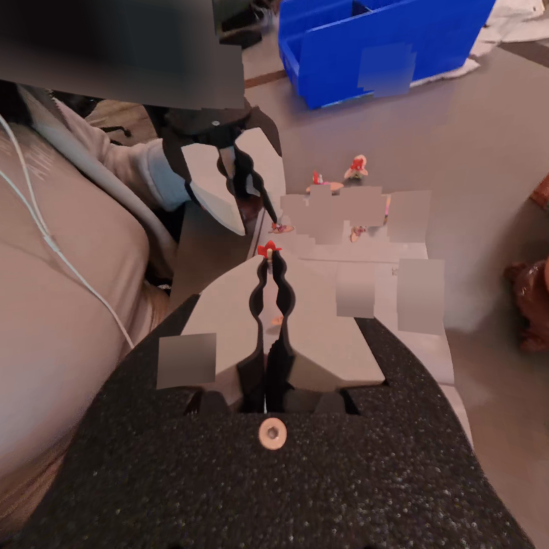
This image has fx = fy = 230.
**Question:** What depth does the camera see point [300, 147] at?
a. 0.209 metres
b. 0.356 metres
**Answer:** b.

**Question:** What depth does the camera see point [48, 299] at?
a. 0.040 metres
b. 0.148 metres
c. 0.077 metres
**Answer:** b.

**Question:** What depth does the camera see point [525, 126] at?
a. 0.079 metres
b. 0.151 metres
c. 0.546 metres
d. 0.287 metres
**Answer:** d.

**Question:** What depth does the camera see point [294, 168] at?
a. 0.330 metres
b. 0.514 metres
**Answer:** a.

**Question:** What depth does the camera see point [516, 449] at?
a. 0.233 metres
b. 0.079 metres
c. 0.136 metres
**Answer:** c.

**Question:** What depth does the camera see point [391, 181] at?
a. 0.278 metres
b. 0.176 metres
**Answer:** a.

